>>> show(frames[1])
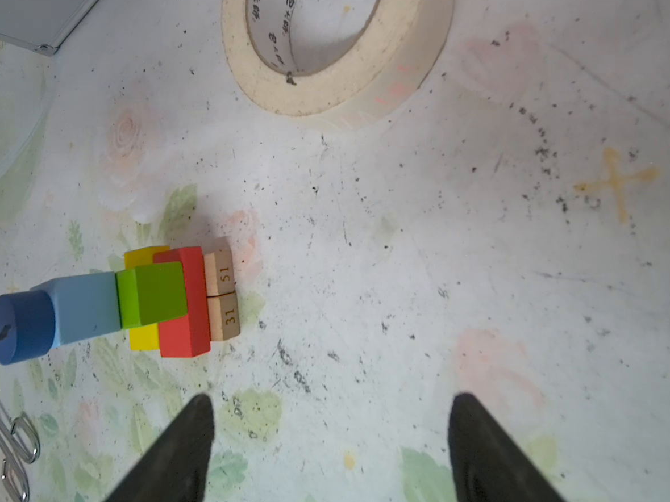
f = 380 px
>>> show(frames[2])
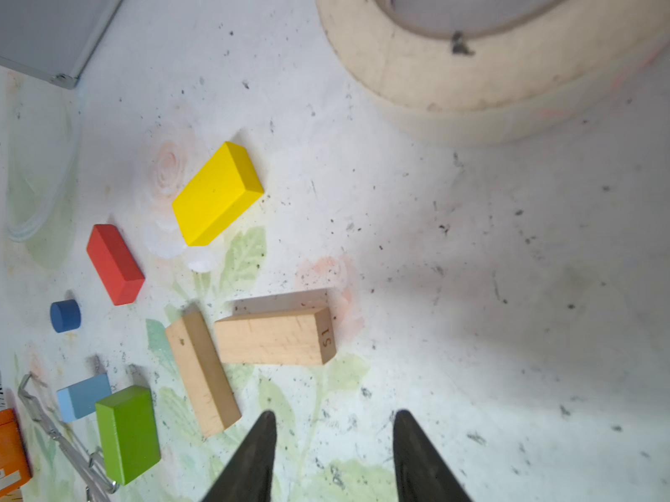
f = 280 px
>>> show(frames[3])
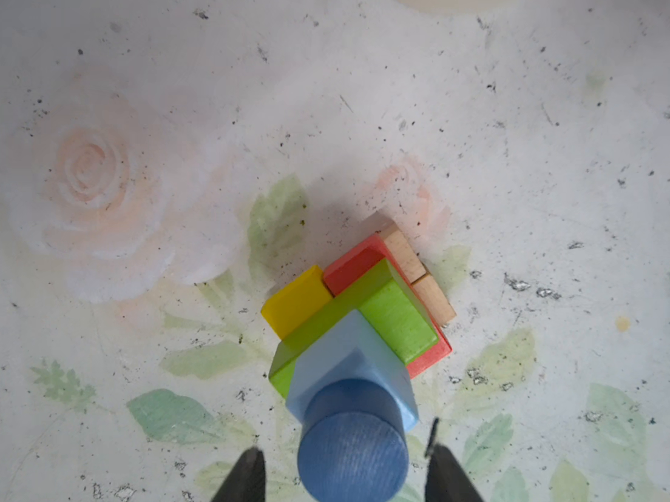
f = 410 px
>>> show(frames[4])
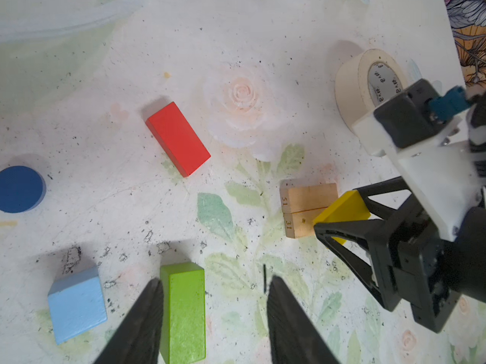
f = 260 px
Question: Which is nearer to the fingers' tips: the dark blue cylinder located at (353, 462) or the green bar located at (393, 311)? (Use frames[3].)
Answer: dark blue cylinder

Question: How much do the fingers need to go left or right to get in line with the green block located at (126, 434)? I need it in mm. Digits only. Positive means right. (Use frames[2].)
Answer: -164

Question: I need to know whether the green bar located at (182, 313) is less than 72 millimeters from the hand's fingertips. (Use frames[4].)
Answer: nope

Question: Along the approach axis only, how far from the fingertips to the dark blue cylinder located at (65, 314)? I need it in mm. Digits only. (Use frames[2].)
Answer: 175

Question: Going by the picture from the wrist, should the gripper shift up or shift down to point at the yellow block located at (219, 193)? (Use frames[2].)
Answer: up

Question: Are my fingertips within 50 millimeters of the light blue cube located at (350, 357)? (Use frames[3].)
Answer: yep

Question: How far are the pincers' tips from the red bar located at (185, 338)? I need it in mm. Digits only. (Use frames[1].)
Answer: 156

